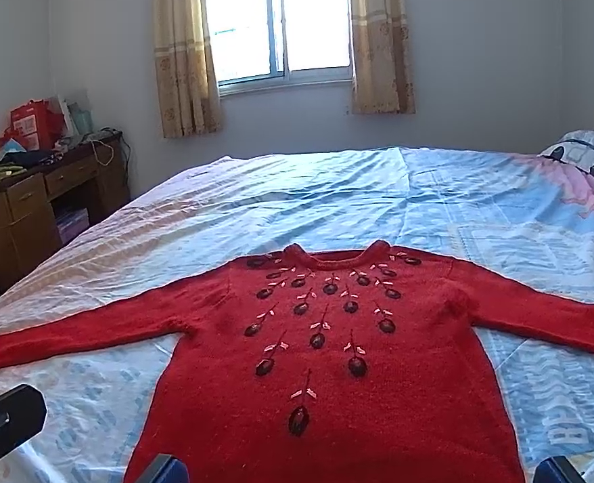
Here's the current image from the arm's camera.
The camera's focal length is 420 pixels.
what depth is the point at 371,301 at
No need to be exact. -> 2 feet
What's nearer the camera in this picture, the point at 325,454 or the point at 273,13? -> the point at 325,454
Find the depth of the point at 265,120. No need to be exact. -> 8 feet
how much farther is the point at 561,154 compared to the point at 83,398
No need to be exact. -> 3 feet
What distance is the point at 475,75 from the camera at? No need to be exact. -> 7 feet
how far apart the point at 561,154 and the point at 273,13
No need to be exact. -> 6 feet
